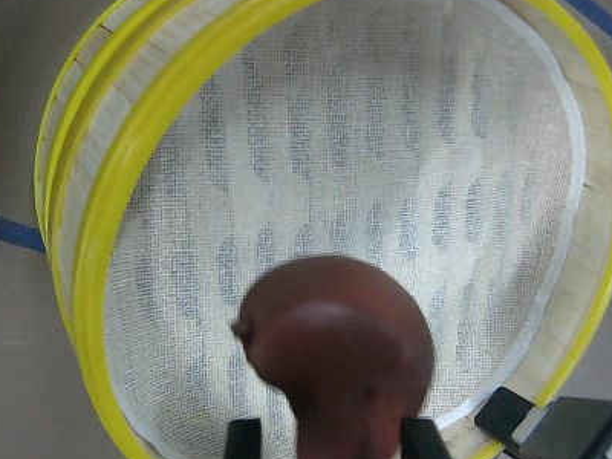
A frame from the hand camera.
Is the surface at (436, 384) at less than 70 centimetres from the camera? Yes.
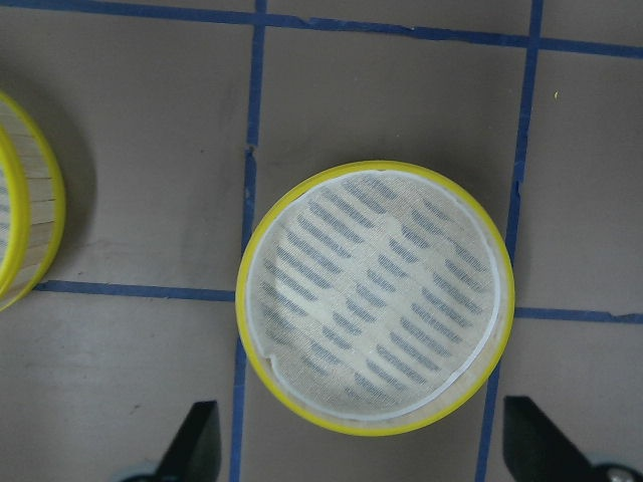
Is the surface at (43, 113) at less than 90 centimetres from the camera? Yes.
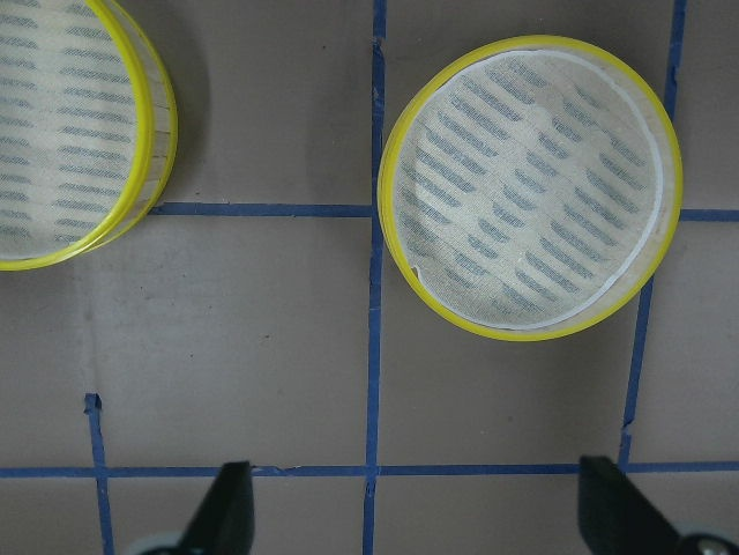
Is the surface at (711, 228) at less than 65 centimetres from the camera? Yes.
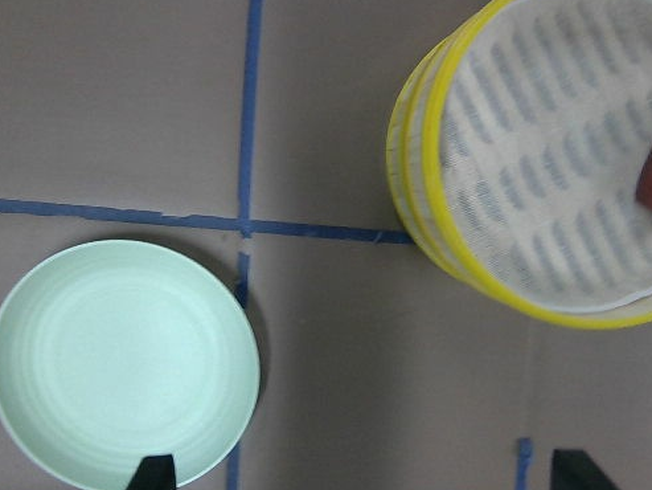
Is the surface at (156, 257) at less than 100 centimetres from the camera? Yes.
